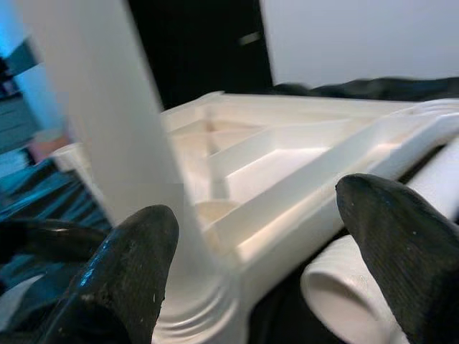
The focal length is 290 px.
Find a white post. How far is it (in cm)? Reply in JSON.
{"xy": [84, 39], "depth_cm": 8.8}
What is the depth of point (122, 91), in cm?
9.6
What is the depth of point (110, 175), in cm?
10.6
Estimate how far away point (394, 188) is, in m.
0.077
